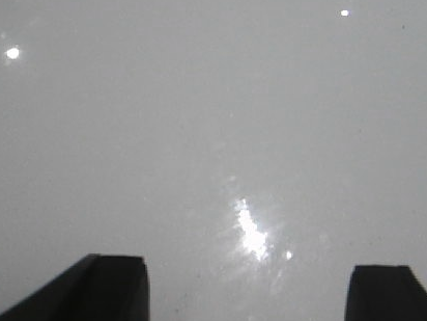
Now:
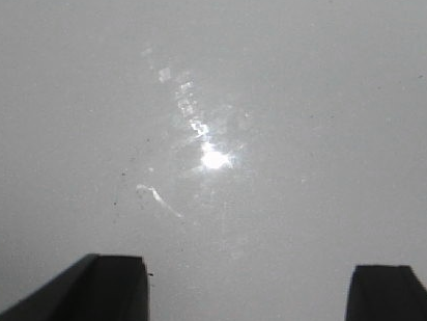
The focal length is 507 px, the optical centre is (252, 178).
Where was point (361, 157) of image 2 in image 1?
hidden
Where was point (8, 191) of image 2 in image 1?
out of view
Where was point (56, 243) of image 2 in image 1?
out of view
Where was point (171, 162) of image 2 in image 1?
[220, 299]
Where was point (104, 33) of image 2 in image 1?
[153, 176]
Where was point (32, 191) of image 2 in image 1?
out of view
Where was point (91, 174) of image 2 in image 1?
hidden
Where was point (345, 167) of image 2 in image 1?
hidden
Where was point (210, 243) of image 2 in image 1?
out of view
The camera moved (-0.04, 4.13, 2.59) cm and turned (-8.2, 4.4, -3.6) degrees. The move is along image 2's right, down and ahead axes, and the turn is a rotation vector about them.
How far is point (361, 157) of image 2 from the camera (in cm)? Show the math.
In image 1: hidden, so can't triangulate
Estimated depth ≈ 33.8 cm
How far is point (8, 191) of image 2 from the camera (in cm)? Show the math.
In image 1: out of view, so can't triangulate
Estimated depth ≈ 32.2 cm
